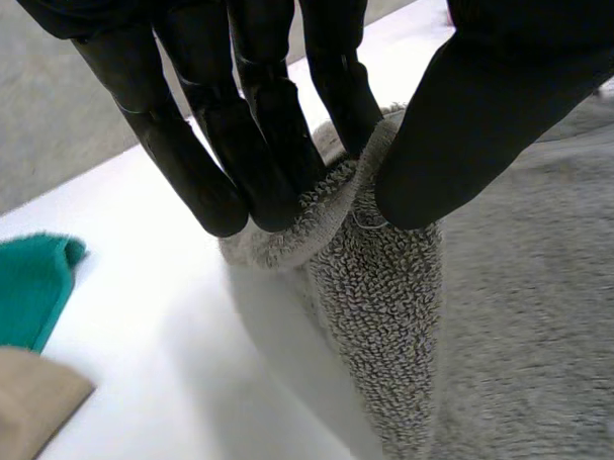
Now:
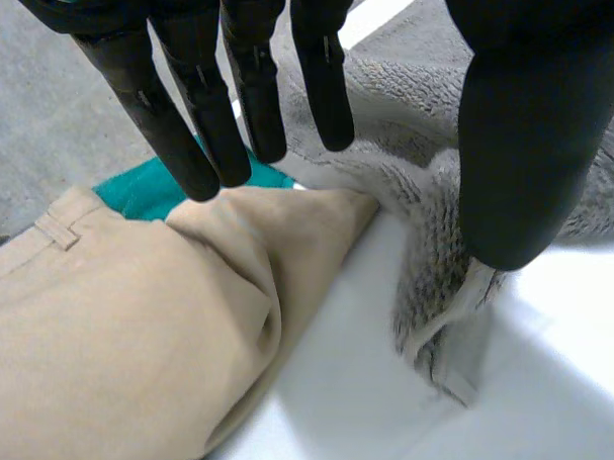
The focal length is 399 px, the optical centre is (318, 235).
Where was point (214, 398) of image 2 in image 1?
out of view
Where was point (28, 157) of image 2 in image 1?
out of view
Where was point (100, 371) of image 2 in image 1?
out of view
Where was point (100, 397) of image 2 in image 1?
out of view
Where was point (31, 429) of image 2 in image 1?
out of view
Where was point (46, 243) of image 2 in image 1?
out of view
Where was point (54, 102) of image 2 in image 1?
out of view
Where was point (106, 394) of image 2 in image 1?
out of view
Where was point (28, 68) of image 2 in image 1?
out of view
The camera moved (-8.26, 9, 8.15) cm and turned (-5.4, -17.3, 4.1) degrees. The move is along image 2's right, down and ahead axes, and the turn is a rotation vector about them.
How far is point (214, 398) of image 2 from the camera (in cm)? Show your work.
In image 1: out of view, so can't triangulate
Estimated depth ~ 13.3 cm
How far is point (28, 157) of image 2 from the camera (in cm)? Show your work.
In image 1: out of view, so can't triangulate
Estimated depth ~ 50.7 cm
